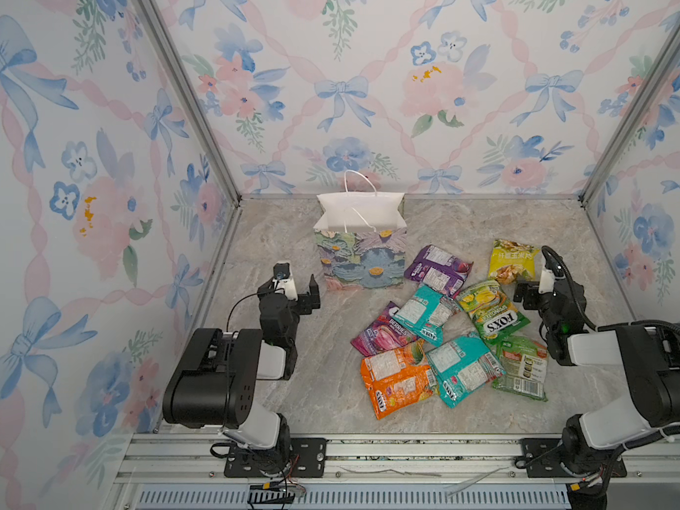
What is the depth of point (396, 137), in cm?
109.4
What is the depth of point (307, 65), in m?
0.937
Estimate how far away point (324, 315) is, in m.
0.962
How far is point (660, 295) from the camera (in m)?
0.933
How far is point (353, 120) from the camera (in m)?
1.055
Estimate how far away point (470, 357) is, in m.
0.861
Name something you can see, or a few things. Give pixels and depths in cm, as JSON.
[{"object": "green snack packet", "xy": [518, 377], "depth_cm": 84.9}, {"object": "orange candy packet", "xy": [394, 380], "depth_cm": 82.5}, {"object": "magenta Fox's candy packet", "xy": [385, 333], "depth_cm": 89.6}]
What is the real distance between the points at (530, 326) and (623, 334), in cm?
43.0
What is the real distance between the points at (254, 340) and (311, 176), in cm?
77.3
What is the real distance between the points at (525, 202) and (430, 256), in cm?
41.3
